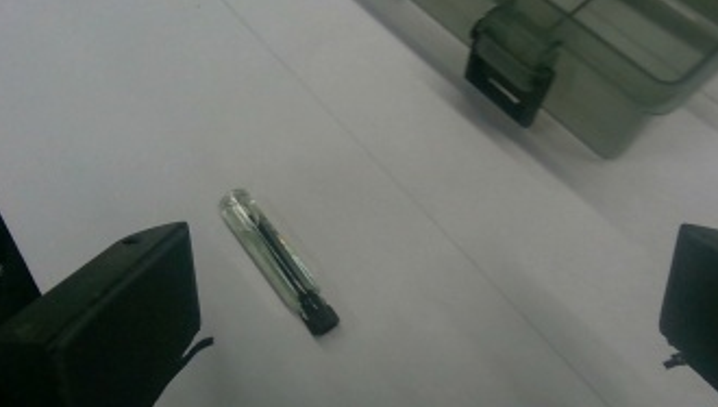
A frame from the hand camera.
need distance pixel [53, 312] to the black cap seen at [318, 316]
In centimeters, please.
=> About 8.0 centimeters.
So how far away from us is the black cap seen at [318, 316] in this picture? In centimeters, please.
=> About 13.4 centimeters.
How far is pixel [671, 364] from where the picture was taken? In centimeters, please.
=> Close to 11.8 centimeters.
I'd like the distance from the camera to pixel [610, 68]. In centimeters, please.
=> The depth is 10.9 centimeters.
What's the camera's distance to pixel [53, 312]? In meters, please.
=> Close to 0.062 meters.
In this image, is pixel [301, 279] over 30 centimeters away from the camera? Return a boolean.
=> False
